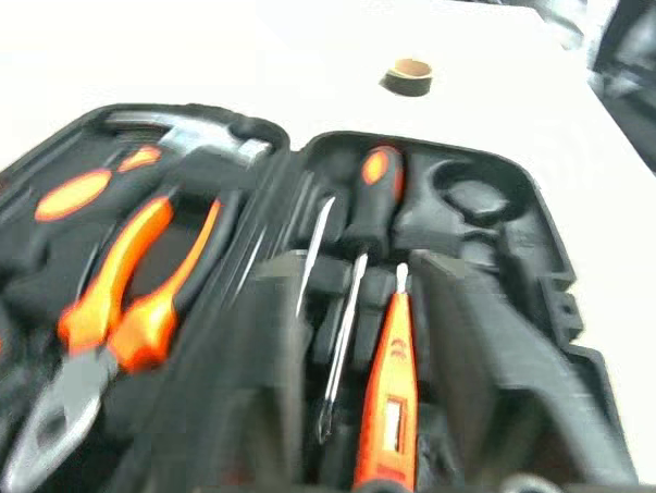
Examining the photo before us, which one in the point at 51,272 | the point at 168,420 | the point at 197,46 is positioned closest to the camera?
the point at 168,420

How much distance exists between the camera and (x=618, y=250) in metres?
0.25

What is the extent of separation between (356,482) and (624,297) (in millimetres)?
179

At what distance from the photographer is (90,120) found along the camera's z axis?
10.27 inches

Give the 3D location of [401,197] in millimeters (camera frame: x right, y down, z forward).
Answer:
(41, -27, 238)

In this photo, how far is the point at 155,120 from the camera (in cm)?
26.8

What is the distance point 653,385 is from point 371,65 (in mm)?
353

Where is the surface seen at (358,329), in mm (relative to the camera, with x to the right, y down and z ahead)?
(12, 33, 174)

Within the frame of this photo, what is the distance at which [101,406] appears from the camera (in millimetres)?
138

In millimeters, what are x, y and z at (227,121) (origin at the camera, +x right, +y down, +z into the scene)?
(-64, -80, 273)

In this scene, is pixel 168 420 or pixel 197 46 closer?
pixel 168 420

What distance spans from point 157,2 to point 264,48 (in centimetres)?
18.6

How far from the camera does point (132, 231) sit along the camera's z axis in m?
0.20

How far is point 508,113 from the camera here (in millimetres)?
369

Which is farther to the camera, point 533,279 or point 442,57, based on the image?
point 442,57

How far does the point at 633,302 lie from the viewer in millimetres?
220

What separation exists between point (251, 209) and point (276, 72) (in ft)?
0.77

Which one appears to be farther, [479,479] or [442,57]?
[442,57]

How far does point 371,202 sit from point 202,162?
0.10 meters

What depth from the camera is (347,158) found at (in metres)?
0.26

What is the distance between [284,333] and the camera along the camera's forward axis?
0.235 feet

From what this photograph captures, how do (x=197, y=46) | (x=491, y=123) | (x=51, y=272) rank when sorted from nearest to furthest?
(x=51, y=272) < (x=491, y=123) < (x=197, y=46)

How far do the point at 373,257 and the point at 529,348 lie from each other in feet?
0.45
